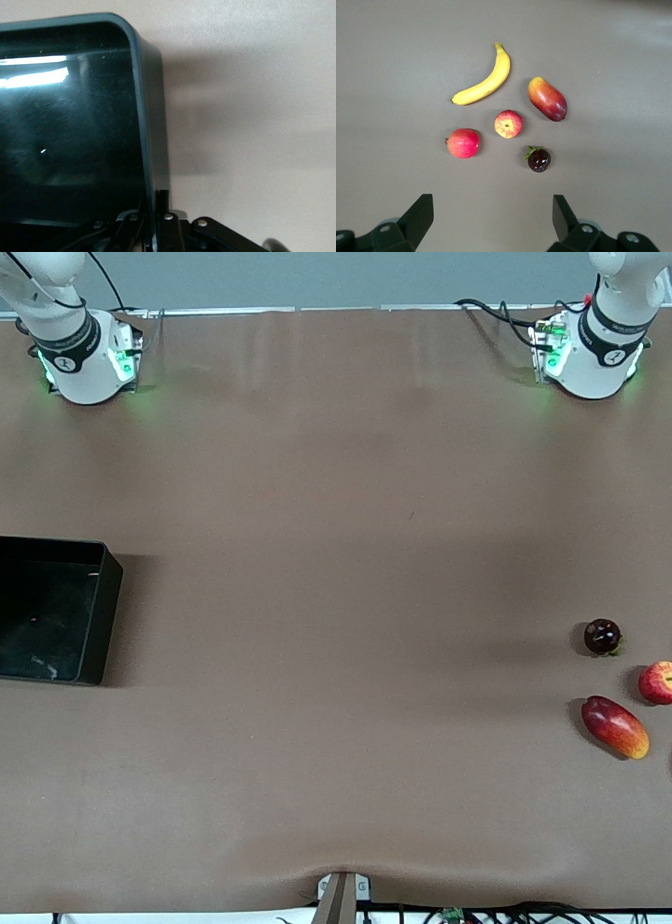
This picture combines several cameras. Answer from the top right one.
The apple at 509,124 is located 33 centimeters from the end effector's fingertips.
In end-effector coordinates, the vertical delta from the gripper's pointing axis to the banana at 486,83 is 14 centimeters up.
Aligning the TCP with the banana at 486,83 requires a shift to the left.
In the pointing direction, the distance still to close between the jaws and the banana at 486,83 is 35 centimeters.
